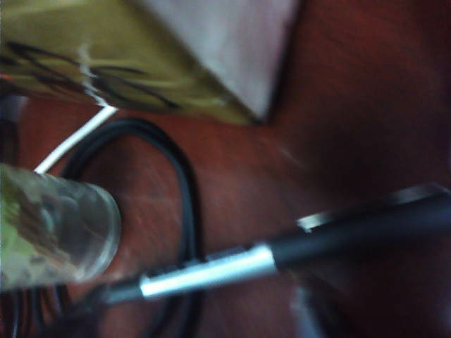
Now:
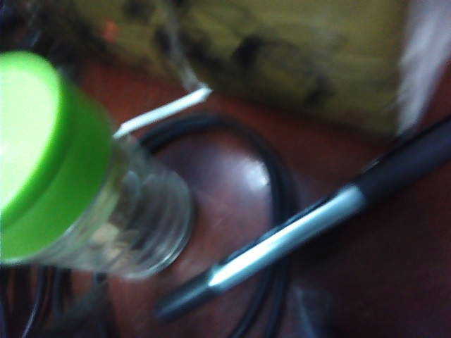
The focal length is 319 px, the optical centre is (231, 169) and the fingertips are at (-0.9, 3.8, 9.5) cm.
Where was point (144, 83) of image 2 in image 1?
[66, 106]
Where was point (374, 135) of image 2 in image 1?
[239, 124]
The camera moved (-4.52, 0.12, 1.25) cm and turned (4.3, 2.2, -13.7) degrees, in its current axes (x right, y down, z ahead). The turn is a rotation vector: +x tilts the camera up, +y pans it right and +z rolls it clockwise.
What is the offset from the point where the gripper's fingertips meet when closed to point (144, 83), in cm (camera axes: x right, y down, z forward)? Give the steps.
Match in image 1: (66, 106)
Lens distortion: small
Without the rotation = (66, 106) rotated by (-4.3, -2.2, 13.7) degrees = (70, 91)
Shift in x = 70 - 144 = -74 px
Pixels from centre = 70 - 231 = -161 px
Depth = (focal length × move right - pixels from centre × move ahead) / shift = (319 × (-4.52) - (-161) × 1.25) / (-74) = (-1441.88 - (-201.25)) / (-74) = -1240.63 / (-74) = 16.8 cm
Right of the camera = (x - centre x) × depth / focal length = (144 - 231) × 16.8 / 319 = -4.6 cm
Down from the camera = (y - centre y) × depth / focal length = (83 - 169) × 16.8 / 319 = -4.5 cm
Offset = (right, down, depth) - fingertips = (-4.6, -4.5, 16.8) - (-0.9, 3.8, 9.5) = (-3.7, -8.3, 7.3) cm
Is that point where the fingertips would close? no
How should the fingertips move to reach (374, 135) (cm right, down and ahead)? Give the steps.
Match in image 1: (239, 124)
Lens distortion: small
Without the rotation = (239, 124) rotated by (-4.3, -2.2, 13.7) degrees = (234, 150)
Shift in x = 234 - 374 = -140 px
Pixels from centre = 234 - 231 = 3 px
Depth = (focal length × move right - pixels from centre × move ahead) / shift = (319 × (-4.52) - 3 × 1.25) / (-140) = (-1441.88 - 3.75) / (-140) = -1445.63 / (-140) = 10.3 cm
Right of the camera = (x - centre x) × depth / focal length = (374 - 231) × 10.3 / 319 = 4.6 cm
Down from the camera = (y - centre y) × depth / focal length = (135 - 169) × 10.3 / 319 = -1.1 cm
Offset = (right, down, depth) - fingertips = (4.6, -1.1, 10.3) - (-0.9, 3.8, 9.5) = (5.5, -4.9, 0.8) cm
Is that point where the fingertips would close? no
